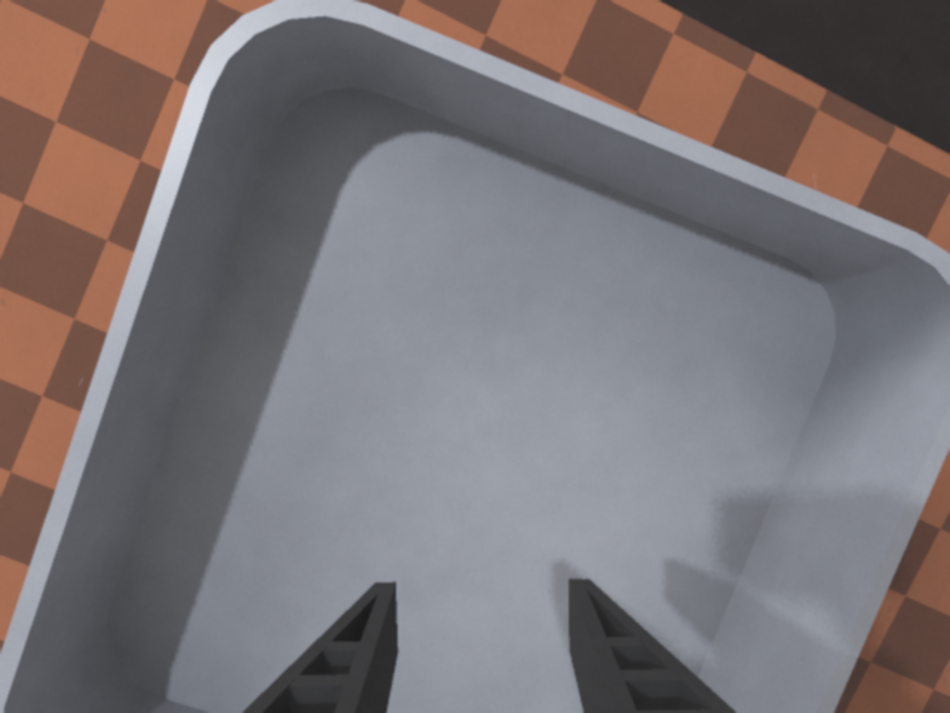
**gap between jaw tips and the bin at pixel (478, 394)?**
The bin is 0.141 meters away.

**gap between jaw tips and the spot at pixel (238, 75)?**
The spot at pixel (238, 75) is 0.172 meters away.

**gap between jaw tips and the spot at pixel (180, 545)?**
The spot at pixel (180, 545) is 0.183 meters away.

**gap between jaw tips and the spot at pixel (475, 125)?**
The spot at pixel (475, 125) is 0.185 meters away.

